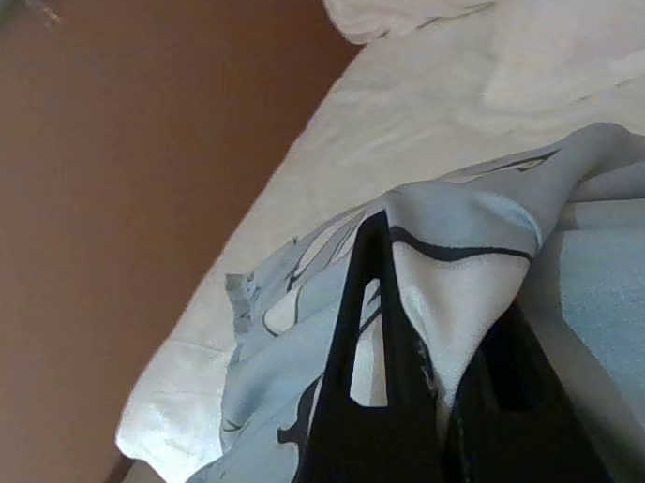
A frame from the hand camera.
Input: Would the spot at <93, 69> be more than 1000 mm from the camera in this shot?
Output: yes
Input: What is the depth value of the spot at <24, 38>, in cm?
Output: 159.9 cm
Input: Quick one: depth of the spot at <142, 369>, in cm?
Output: 177.4 cm
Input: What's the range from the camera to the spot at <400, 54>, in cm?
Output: 119.2 cm
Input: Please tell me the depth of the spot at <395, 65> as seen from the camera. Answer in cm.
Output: 117.1 cm
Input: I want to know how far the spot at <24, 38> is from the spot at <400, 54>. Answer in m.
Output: 1.006 m
